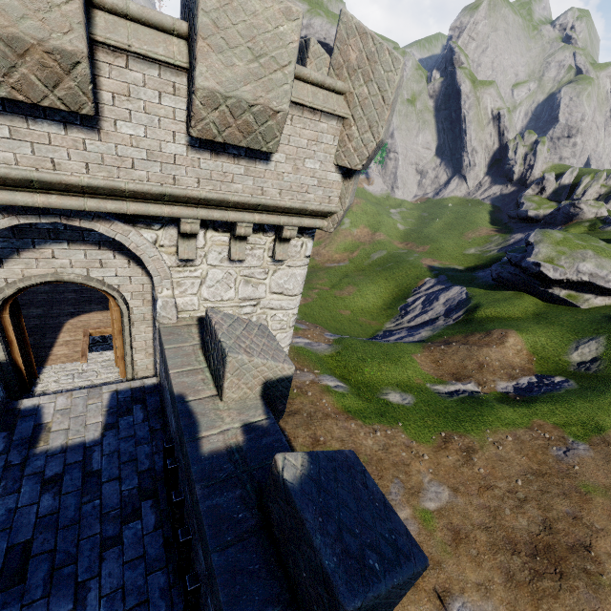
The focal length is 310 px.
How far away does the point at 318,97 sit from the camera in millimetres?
5195

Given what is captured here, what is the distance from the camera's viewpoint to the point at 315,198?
6.16 metres

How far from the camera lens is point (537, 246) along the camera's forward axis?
35.5 m

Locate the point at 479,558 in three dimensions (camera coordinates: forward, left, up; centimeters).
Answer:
(1462, -834, -1213)

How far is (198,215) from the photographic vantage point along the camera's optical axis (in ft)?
17.4

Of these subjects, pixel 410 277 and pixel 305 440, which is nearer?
pixel 305 440

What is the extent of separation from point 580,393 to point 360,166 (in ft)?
91.4

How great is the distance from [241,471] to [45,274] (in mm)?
5076

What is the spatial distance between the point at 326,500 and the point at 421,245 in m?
66.4

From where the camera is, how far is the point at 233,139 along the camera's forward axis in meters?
4.66

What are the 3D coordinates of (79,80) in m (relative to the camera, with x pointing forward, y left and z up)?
(3.50, 2.59, 2.58)

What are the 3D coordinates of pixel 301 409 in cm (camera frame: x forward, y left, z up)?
(2083, 29, -706)

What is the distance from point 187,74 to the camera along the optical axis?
425cm

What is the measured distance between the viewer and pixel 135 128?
427cm

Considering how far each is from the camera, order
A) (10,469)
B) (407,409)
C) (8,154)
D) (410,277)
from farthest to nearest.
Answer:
(410,277) → (407,409) → (10,469) → (8,154)

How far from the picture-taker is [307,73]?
497cm

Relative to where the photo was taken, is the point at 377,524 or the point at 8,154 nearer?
the point at 377,524

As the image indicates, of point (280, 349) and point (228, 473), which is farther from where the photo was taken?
point (280, 349)

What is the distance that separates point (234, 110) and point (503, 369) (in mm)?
31177

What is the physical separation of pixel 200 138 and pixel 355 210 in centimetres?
6971

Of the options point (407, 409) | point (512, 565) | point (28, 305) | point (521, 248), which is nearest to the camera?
point (28, 305)

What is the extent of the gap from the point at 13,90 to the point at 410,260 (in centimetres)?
5693

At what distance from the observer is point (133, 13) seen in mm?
3734
